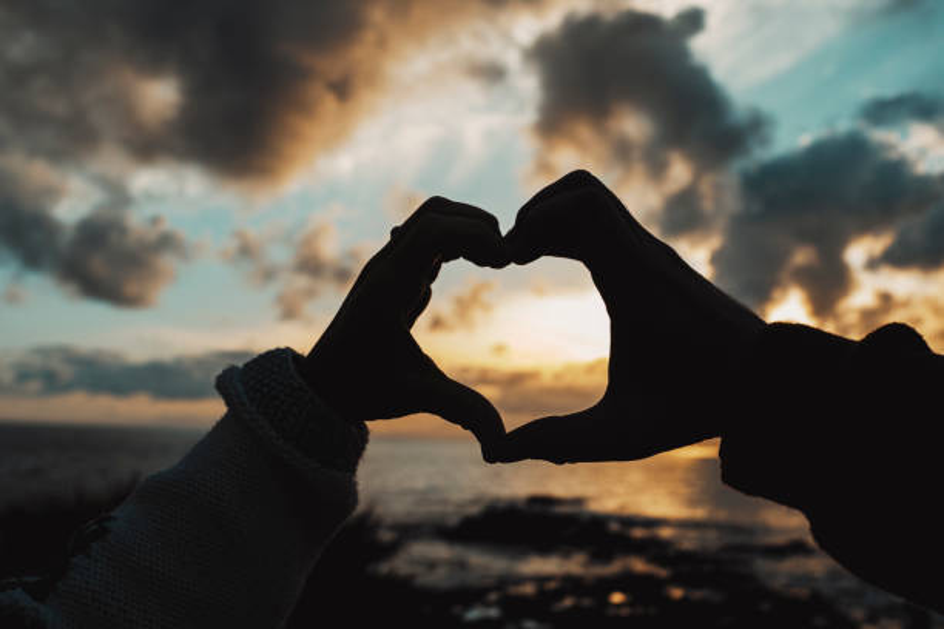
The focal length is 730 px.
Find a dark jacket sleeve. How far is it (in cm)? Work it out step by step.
Position in the image: (850, 447)
Edge pixels: (779, 324), (940, 611)
Span in pixels = √((940 - 779)² + (611 - 324)²) = 329 px
Actual span ≈ 18.0 cm
Depth = focal length · actual span / span in pixels = 730 · 18.0 / 329 = 39.9 cm
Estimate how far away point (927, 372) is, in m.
0.39
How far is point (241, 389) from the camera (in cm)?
50.0
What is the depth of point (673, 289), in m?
0.50
